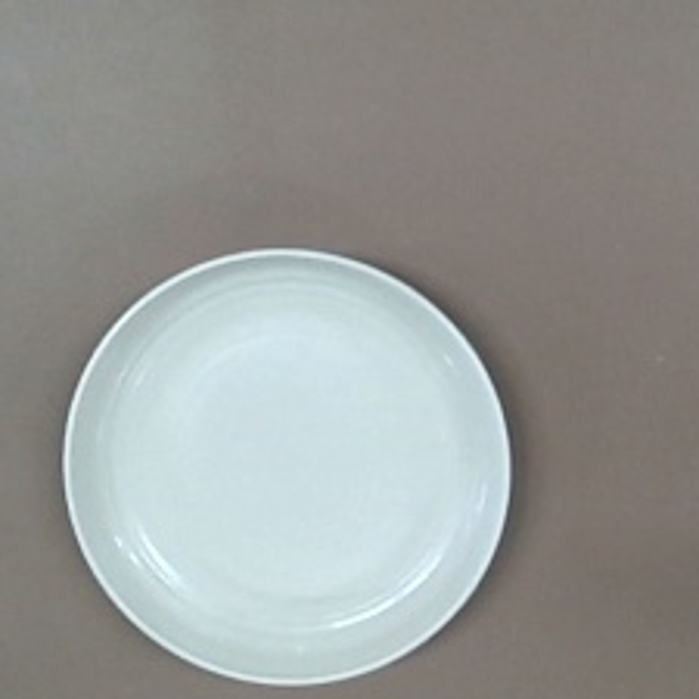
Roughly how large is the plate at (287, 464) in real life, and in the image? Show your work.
Physical size ≈ 19.9 cm
Edge pixels: (66, 466), (507, 466)
Apparent size = 507 − 66 = 441 px
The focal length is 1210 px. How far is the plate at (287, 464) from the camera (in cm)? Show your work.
Depth = focal length × physical size / apparent size = 1210 × 19.9 / 441 = 54.6 cm
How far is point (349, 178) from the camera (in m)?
0.54
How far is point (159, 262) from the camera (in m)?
0.55
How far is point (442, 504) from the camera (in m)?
0.55
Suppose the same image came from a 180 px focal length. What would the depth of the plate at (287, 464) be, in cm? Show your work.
Depth = focal length × physical size / apparent size = 180 × 19.9 / 441 = 8.1 cm
